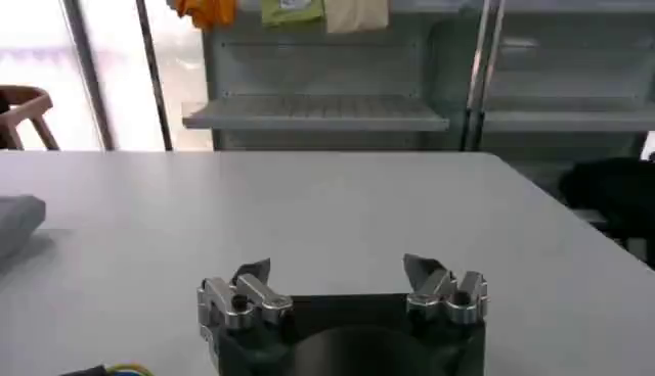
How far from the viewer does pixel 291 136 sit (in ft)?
5.023

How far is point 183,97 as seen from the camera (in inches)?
67.17

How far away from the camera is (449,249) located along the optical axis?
0.349 m

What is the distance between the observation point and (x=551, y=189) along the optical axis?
59.08 inches

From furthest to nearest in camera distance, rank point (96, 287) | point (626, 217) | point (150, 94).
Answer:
point (150, 94), point (626, 217), point (96, 287)

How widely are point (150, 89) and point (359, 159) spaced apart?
1.548 metres

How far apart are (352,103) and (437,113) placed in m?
0.329

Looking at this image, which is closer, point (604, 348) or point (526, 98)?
point (604, 348)

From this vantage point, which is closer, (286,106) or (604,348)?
(604,348)

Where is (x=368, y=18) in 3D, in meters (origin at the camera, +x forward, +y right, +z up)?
(1.017, 0.113, 0.530)

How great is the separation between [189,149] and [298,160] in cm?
141.1

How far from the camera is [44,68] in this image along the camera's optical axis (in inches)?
67.92

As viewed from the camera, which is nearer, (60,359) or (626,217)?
(60,359)

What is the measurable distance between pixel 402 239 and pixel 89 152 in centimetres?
59.9

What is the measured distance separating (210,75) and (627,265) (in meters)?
1.498

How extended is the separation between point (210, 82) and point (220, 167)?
3.474 feet

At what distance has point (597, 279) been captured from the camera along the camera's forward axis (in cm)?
30.4

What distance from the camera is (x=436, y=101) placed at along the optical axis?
53.67 inches

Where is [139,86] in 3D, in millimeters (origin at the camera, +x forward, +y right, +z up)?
(1705, -973, 549)

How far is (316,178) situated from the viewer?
1.707ft

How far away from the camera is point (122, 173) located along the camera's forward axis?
0.533 metres

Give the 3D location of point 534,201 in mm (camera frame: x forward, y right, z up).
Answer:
(450, 272, -10)

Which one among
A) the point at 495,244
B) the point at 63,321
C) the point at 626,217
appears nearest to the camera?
the point at 63,321
